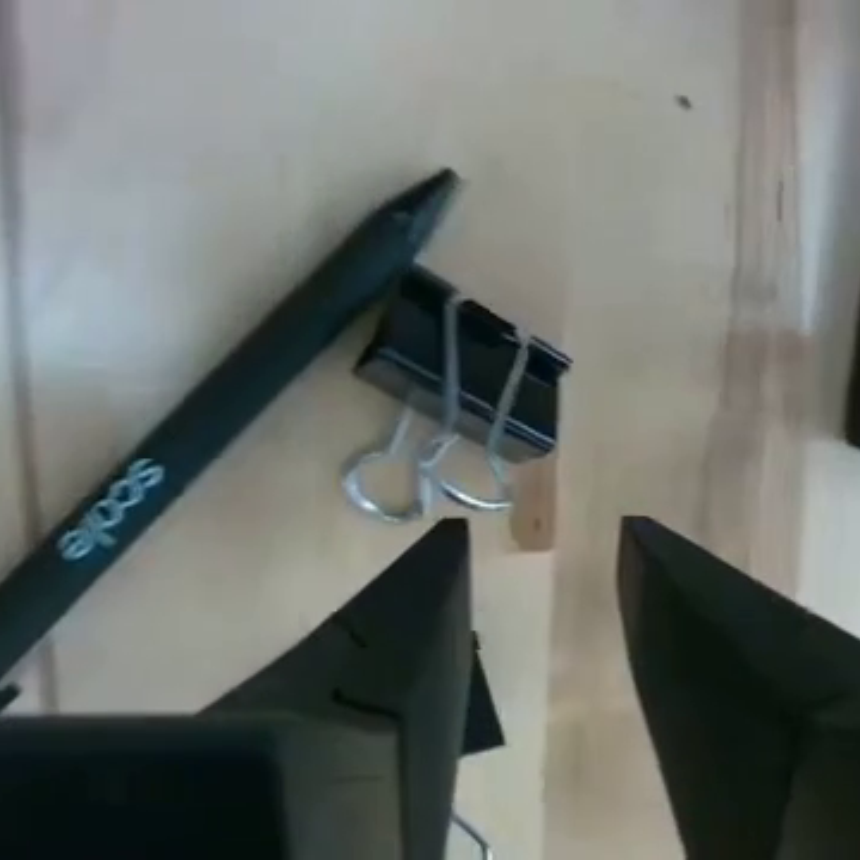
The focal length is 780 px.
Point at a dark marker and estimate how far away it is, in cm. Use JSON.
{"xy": [216, 407], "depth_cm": 11.7}
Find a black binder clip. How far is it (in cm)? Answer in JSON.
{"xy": [469, 390], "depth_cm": 12.9}
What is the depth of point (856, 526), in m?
0.165
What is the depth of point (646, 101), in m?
0.132
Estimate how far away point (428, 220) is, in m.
0.123
